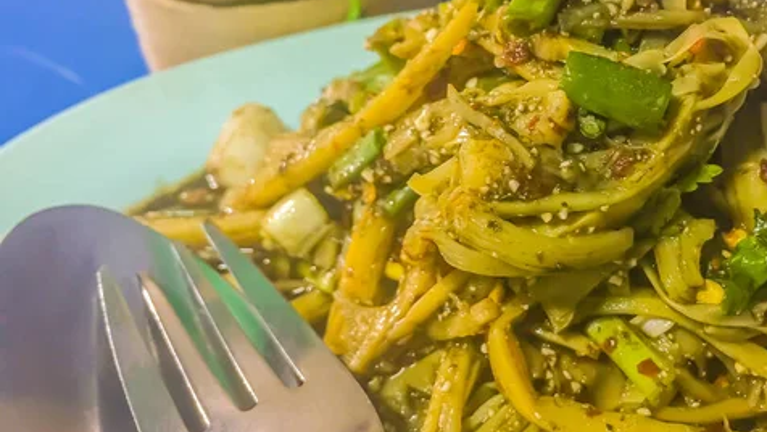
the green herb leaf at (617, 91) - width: 1.2 cm
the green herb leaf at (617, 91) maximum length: 2.3 cm
